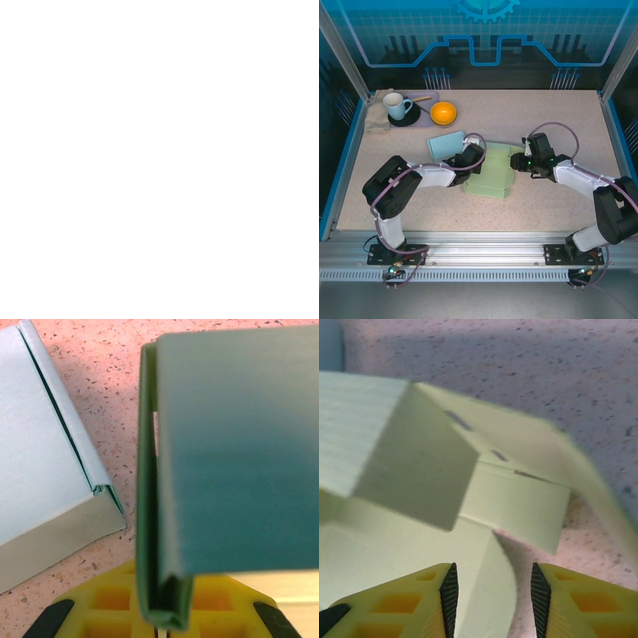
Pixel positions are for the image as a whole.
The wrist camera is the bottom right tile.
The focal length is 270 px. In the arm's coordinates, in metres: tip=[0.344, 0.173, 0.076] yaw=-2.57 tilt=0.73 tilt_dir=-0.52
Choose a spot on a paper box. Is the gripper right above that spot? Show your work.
Paper box: at (339, 441)
Where the gripper would land: (539, 554)
Offset right in the picture ~ -0.032 m
Offset up in the picture ~ 0.043 m
Picture right, in the arm's axes = (cos(yaw), sin(yaw)) = (cos(-2.57), sin(-2.57)) = (-0.841, -0.541)
Picture up, in the arm's axes = (-sin(yaw), cos(yaw)) = (0.541, -0.841)
Move = offset right * picture right + offset up * picture up = -0.032 * (-0.841, -0.541) + 0.043 * (0.541, -0.841) = (0.050, -0.019) m
Goal = tip + move = (0.344, 0.173) + (0.050, -0.019) = (0.394, 0.154) m
Distance to move = sqrt(0.050**2 + (-0.019)**2) = 0.053 m
Lined up (within 0.02 m)? 0.053 >= 0.02, so no
